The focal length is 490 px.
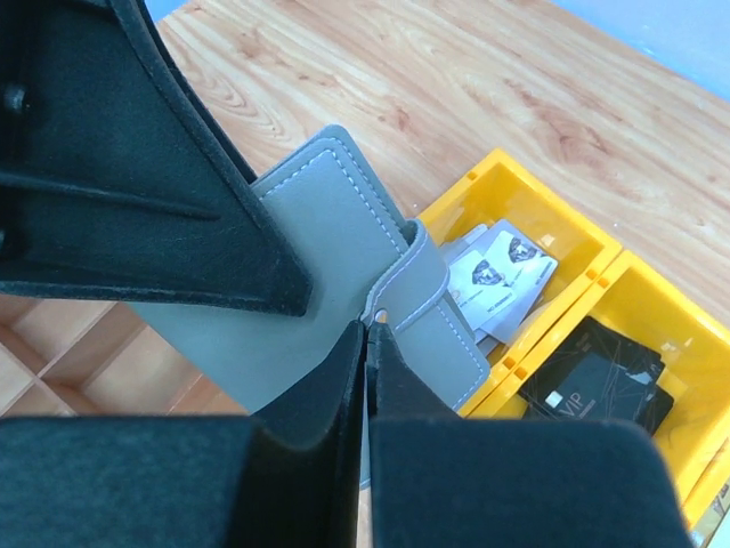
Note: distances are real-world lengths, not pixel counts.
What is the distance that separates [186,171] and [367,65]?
43.6 centimetres

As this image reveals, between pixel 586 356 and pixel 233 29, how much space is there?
48.3cm

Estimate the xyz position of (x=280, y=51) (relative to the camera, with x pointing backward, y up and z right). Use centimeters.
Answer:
(-52.0, 23.4, -8.9)

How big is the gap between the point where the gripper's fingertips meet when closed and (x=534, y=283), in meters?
0.272

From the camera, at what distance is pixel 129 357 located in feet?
1.297

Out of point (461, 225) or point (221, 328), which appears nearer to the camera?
point (221, 328)

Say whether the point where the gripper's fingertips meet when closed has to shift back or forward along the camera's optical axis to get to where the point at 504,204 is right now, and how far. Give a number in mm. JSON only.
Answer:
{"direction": "forward", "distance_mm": 248}

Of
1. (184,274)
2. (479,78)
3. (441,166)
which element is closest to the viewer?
(184,274)

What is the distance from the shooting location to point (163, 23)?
54.1 cm

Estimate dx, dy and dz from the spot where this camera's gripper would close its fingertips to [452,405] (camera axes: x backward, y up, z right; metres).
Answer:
(-0.017, -0.026, 0.028)

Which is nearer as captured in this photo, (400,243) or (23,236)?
(23,236)

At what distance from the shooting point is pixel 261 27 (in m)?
0.534

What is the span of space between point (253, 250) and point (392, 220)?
41 mm

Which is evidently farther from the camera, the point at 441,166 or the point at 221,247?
the point at 441,166

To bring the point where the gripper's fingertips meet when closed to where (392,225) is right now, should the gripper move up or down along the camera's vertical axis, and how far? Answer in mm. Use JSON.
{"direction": "up", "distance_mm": 33}

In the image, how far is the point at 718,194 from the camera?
17.22 inches

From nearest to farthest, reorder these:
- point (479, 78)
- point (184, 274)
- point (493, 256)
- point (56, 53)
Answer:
point (56, 53) < point (184, 274) < point (493, 256) < point (479, 78)

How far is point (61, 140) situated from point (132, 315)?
30.6 cm

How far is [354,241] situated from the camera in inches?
5.58

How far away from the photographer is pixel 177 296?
0.408 ft

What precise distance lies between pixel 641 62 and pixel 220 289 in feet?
1.796

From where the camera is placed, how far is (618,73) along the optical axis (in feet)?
1.628

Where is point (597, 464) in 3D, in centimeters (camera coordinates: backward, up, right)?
(-3.1, -1.2, 1.5)

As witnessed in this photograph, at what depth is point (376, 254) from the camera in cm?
14.5

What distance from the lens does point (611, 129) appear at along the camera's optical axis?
46.9 centimetres

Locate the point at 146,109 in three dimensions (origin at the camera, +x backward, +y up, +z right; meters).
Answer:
(-0.113, 0.037, -0.049)

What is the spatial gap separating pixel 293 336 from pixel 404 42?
18.25 inches
